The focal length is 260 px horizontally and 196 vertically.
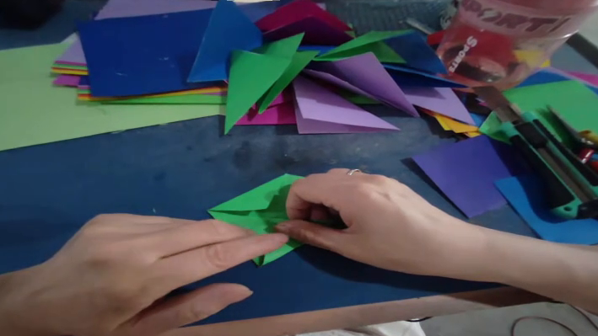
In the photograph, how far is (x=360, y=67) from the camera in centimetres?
27.7

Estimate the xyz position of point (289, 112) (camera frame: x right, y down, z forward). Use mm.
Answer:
(-10, -72, 289)

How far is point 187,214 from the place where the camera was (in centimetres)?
20.2

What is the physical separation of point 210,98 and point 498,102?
0.29 m

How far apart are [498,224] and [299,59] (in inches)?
10.50

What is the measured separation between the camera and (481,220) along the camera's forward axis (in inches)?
8.43

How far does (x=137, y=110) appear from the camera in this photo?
0.28m

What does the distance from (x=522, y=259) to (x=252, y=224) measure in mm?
170

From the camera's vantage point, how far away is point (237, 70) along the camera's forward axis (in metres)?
0.30

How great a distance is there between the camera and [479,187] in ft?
0.78

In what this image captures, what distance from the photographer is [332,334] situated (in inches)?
13.24

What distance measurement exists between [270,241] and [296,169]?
0.11m

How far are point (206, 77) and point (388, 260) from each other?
0.29 meters

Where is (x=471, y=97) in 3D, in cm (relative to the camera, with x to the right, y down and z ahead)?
(18.9, -9.8, 32.2)

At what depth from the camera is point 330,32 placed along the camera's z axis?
1.081ft

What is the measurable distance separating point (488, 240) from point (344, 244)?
80 mm

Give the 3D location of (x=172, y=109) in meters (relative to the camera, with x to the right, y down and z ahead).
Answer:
(-0.128, -0.076, 0.285)

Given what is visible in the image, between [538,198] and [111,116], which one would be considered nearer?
[538,198]

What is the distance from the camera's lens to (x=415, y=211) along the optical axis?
151 millimetres
